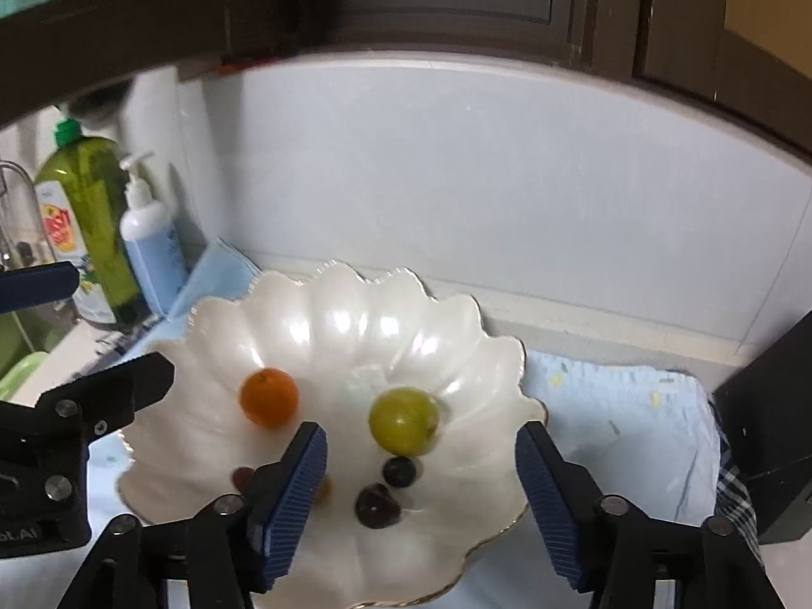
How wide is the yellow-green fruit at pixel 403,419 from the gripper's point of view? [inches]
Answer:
1.8 in
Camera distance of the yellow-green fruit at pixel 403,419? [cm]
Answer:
24.3 cm
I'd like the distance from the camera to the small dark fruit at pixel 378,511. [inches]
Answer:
8.3 in
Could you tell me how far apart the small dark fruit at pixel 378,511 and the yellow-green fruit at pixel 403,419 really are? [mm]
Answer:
61 mm
